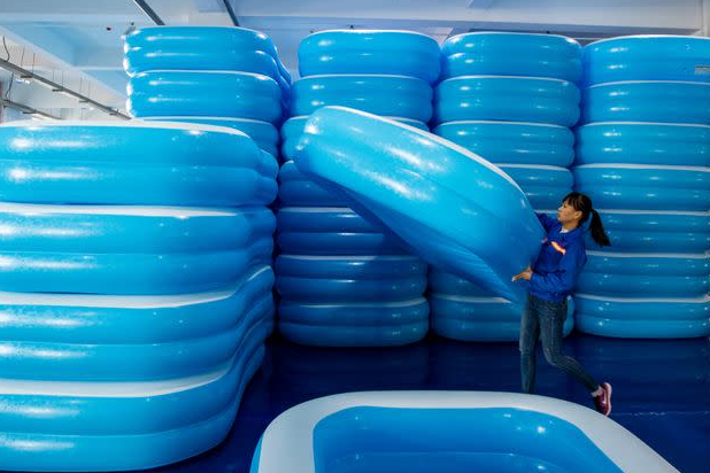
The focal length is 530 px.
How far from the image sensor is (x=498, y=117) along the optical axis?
3.51 metres

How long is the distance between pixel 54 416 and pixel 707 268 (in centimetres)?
412

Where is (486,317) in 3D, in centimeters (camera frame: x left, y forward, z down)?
(-88, 354, 54)

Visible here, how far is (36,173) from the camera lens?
182 centimetres

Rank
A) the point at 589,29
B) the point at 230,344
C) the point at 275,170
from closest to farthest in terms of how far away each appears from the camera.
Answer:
1. the point at 230,344
2. the point at 275,170
3. the point at 589,29

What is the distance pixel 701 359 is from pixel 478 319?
1.37m

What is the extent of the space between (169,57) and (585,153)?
2.95 metres

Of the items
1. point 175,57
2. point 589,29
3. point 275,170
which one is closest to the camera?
point 275,170

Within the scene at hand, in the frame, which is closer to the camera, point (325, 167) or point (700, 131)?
point (325, 167)

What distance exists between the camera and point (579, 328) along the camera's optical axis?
3.95m

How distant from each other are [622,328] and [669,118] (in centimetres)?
153

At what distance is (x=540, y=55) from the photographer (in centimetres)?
348

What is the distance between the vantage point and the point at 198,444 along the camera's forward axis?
1.93 metres

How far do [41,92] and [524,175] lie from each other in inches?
508

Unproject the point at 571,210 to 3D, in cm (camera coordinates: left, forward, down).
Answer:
(-89, 214, -11)

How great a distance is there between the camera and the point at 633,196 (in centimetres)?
368

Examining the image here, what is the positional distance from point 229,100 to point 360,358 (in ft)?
5.82

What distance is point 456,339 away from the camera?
142 inches

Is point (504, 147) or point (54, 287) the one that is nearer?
point (54, 287)

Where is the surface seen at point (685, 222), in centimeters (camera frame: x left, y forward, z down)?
(-236, 373, -10)

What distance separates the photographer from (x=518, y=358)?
129 inches

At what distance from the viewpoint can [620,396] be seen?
8.63ft

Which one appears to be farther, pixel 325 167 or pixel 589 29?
pixel 589 29
